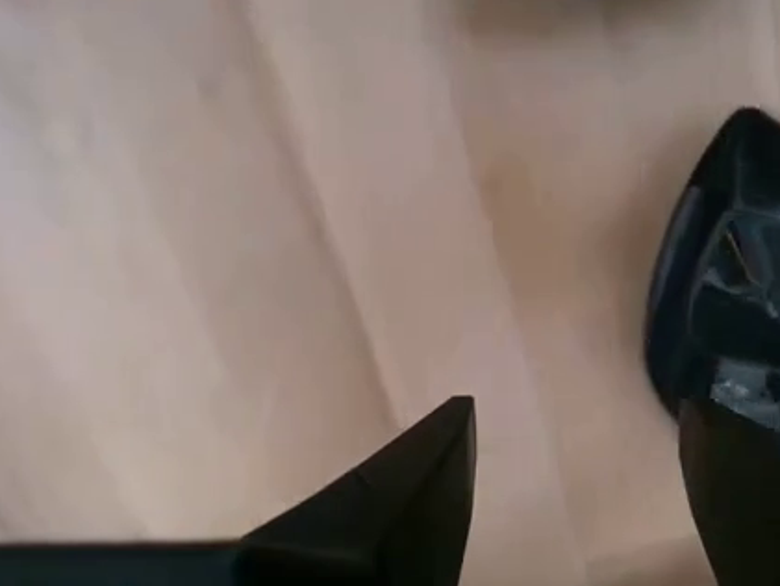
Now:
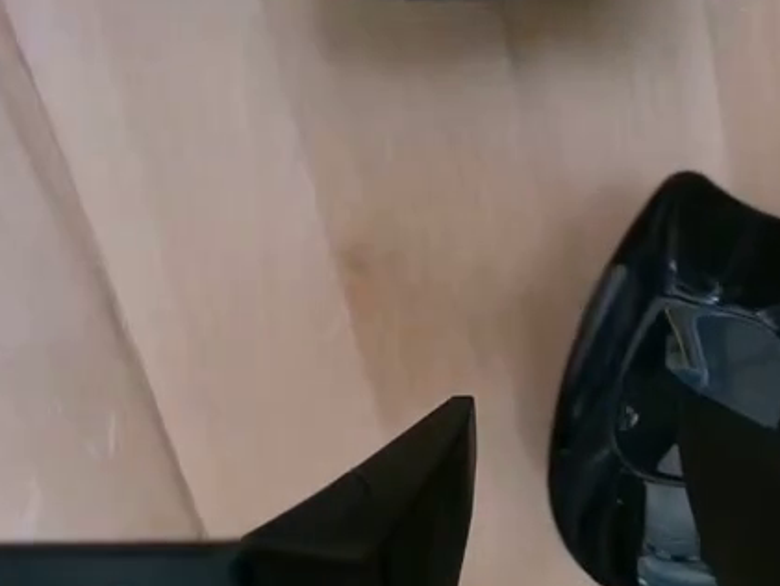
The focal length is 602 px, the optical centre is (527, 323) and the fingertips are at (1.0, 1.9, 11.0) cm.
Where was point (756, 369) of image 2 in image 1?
out of view
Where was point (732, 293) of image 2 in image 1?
out of view
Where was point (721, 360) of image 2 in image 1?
[779, 252]
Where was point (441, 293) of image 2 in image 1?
[557, 213]
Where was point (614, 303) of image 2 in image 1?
[690, 217]
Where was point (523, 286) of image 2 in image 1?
[619, 204]
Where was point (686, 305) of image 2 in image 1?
[751, 216]
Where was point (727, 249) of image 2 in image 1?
out of view
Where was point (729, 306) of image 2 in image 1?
out of view
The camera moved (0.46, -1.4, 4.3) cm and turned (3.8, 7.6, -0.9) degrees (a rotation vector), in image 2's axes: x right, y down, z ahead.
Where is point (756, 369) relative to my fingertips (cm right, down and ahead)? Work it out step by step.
Same point in image 1: out of view, so can't triangulate
Depth by eye: about 11.8 cm
Right of the camera = (x - centre x) * depth / focal length = (756 - 527) * 11.8 / 602 = 4.5 cm
Down from the camera = (y - centre y) * depth / focal length = (369 - 323) * 11.8 / 602 = 0.9 cm
Offset = (right, down, depth) - fingertips = (4.5, 0.9, 11.8) - (1.0, 1.9, 11.0) = (3.5, -1.0, 0.8) cm
Is that point where the fingertips would close? maybe
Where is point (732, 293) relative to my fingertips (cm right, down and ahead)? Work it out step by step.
Same point in image 1: out of view, so can't triangulate
Depth by eye: about 11.5 cm
Right of the camera = (x - centre x) * depth / focal length = (732 - 527) * 11.5 / 602 = 3.9 cm
Down from the camera = (y - centre y) * depth / focal length = (293 - 323) * 11.5 / 602 = -0.6 cm
Offset = (right, down, depth) - fingertips = (3.9, -0.6, 11.5) - (1.0, 1.9, 11.0) = (2.9, -2.5, 0.5) cm
Is that point where the fingertips would close? no
